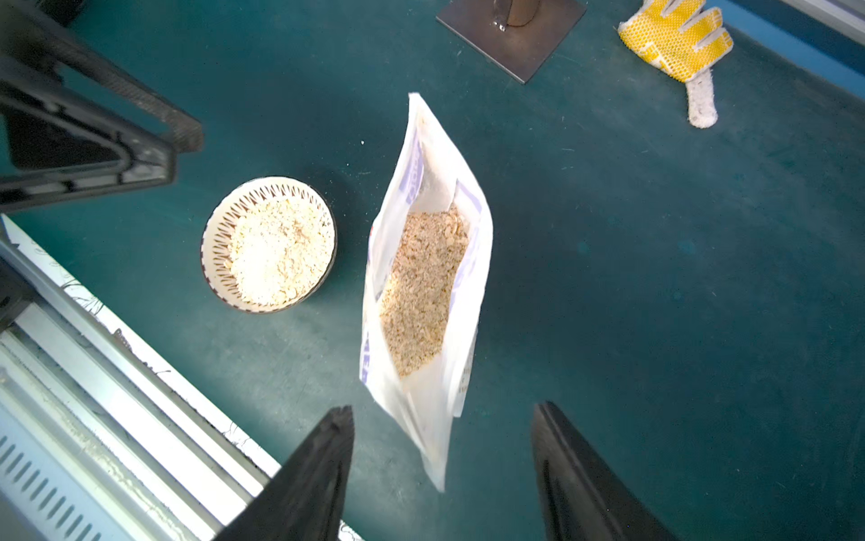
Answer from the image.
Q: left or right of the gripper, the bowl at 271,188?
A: Easy: left.
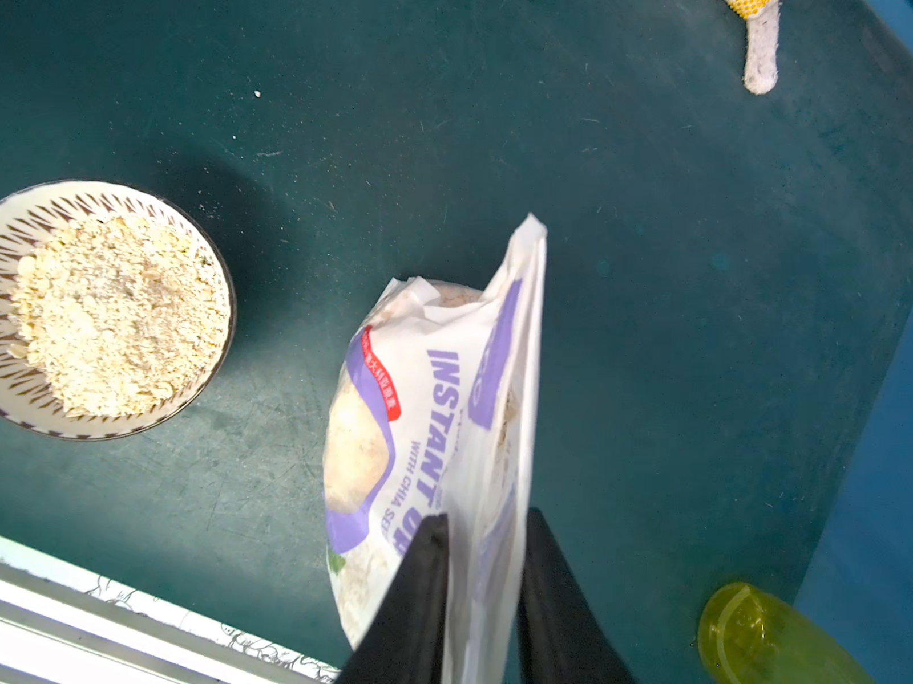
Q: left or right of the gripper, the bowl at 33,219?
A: Easy: left.
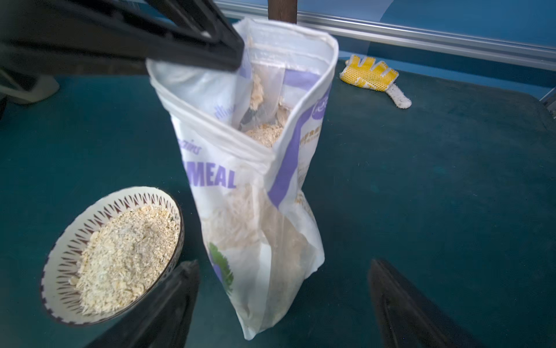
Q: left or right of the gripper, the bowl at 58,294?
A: Easy: left.
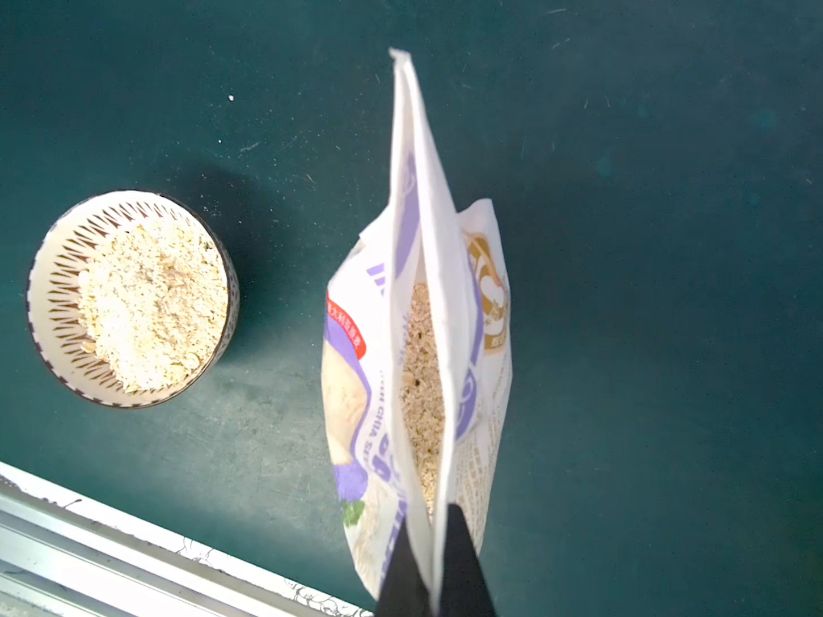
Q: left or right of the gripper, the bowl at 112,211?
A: Easy: left.
